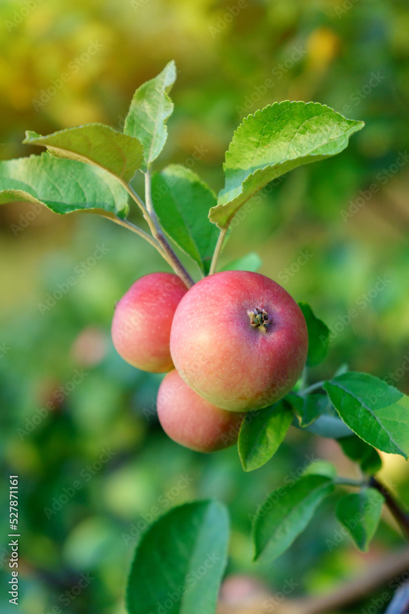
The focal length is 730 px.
From the lens, the thin twig at pixel 160,233 is about thirty-eight centimetres away.
The camera sees point 58,191 at a depth of thirty-nine centimetres.
A straight line from the red apple at pixel 239,339 to the thin twig at pixel 160,233 would be seven centimetres long.
Between the green leaf at pixel 278,149 and point 75,182, the distance is eleven centimetres.
Seen from the camera, the green leaf at pixel 278,149 lies at a depth of thirty-five centimetres.
